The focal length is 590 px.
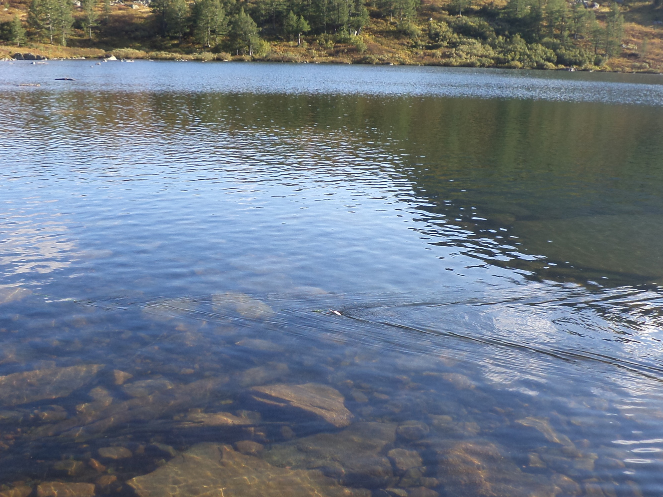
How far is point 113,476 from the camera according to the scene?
994 centimetres

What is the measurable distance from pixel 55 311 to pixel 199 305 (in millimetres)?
3992

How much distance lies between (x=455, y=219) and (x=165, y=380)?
717 inches

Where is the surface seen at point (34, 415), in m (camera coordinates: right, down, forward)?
(-5.98, 3.35, 11.40)

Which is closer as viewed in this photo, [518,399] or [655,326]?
[518,399]

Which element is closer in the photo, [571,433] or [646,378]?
[571,433]

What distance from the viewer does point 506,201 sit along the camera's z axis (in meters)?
31.4

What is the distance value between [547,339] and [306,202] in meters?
15.6

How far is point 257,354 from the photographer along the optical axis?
1472cm

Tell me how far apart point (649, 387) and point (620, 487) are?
4270mm

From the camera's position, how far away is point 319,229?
82.3 ft

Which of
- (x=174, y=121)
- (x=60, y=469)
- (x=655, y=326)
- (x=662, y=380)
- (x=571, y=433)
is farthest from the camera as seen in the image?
(x=174, y=121)

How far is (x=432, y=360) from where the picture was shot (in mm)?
14972

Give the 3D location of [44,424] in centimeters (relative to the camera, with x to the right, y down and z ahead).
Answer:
(-564, 346, 1114)

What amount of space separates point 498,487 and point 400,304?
7.92 metres

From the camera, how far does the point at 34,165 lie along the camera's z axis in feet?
111

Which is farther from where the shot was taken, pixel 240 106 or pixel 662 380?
pixel 240 106

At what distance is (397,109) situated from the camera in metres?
68.1

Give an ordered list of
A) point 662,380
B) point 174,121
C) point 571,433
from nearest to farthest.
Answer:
point 571,433
point 662,380
point 174,121

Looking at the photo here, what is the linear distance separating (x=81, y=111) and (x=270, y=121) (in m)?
18.9

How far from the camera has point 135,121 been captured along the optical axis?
53.0m

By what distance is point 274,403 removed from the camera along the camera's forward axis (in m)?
12.7

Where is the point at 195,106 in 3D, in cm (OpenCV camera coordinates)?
(-1499, -1562, 6444)
